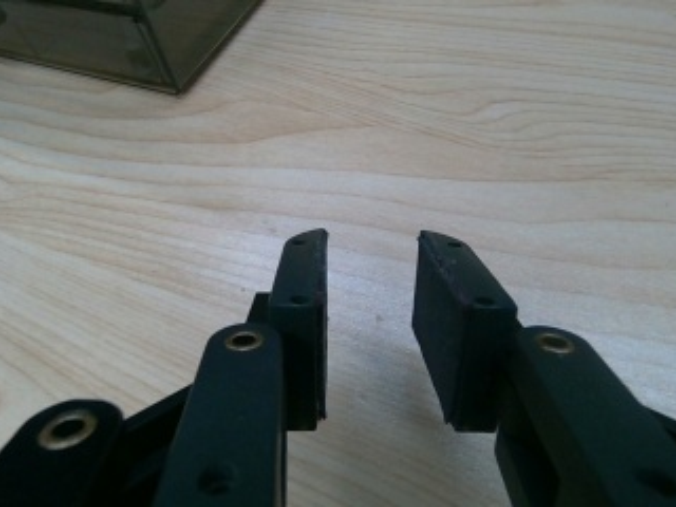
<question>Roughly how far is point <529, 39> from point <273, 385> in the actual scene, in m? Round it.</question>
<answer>Somewhere around 0.19 metres.</answer>
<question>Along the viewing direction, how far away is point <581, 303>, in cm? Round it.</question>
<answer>Somewhere near 13 centimetres.</answer>
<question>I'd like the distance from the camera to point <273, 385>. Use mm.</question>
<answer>Maybe 60 millimetres.</answer>
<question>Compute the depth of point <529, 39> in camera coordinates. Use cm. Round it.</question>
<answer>19 centimetres or so.</answer>
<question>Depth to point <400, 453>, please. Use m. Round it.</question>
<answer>Roughly 0.11 metres.</answer>
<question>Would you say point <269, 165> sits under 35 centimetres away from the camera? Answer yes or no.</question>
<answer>Yes</answer>
